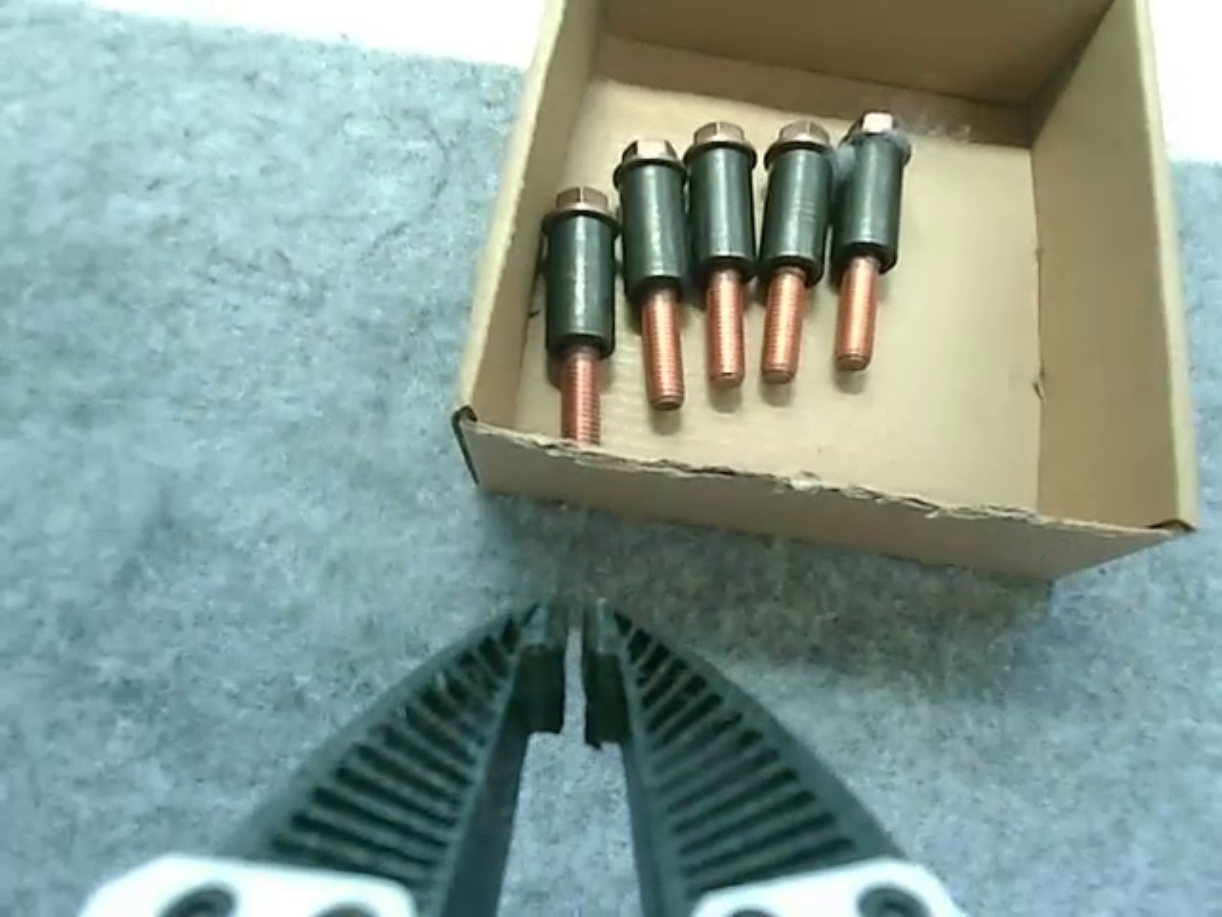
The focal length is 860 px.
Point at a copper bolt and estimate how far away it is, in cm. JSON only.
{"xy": [860, 285], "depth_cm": 23.0}
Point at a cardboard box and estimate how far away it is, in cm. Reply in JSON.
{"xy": [1016, 434], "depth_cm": 23.1}
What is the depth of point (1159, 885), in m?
0.198
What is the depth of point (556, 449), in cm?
17.3
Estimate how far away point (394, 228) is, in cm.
23.6
